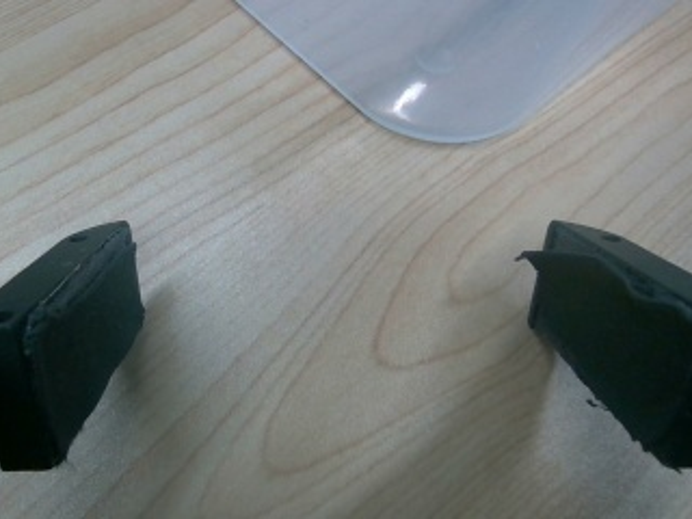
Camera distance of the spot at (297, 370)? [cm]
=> approx. 10.0cm
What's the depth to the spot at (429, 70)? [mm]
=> approx. 134mm
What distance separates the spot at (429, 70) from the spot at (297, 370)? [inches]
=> approx. 3.6in
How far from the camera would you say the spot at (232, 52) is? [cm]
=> approx. 13.0cm
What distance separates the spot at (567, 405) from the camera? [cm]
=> approx. 10.3cm
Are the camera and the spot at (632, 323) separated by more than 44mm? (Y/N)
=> Y
